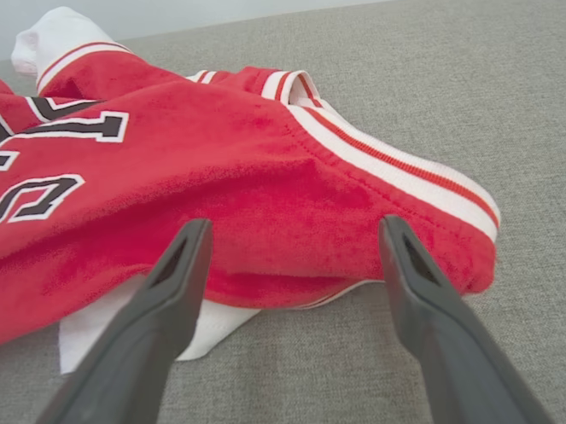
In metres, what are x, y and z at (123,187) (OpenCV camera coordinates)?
(-0.055, -0.009, 0.149)

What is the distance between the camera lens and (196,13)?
1.845 feet

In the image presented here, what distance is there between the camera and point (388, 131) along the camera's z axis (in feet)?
0.766

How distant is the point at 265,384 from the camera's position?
156 millimetres

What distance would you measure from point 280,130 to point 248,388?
0.321ft

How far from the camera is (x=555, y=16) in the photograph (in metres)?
0.316

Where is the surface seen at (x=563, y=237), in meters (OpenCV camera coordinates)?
(0.123, 0.011, 0.174)

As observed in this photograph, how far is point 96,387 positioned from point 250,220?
8.5 centimetres

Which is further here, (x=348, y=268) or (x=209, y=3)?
(x=209, y=3)

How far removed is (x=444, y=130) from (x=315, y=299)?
129 millimetres

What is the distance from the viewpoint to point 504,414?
60mm

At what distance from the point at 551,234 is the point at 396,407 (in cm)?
10.4

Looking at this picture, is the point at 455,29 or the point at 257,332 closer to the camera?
the point at 257,332

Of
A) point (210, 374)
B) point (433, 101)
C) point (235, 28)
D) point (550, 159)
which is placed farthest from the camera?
point (235, 28)

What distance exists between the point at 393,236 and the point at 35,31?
0.273m

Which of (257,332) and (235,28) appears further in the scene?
(235,28)

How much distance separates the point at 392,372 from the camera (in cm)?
15.1

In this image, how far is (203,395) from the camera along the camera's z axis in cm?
15.8

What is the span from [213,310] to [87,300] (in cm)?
4.6

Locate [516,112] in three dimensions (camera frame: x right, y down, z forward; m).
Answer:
(0.134, -0.058, 0.232)

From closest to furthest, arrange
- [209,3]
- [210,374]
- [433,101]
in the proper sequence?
[210,374] → [433,101] → [209,3]

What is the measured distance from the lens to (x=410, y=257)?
9.6 centimetres

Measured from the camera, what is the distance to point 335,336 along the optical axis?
0.163m
